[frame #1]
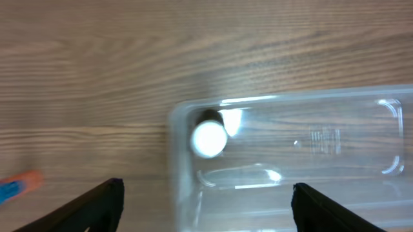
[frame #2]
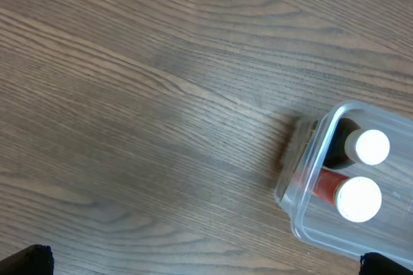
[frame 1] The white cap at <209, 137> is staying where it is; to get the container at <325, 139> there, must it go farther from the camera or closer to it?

Closer

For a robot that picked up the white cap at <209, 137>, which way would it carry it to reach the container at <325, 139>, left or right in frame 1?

Right

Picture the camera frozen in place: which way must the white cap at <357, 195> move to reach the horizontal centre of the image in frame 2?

Left

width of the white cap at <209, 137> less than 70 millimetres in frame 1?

Yes

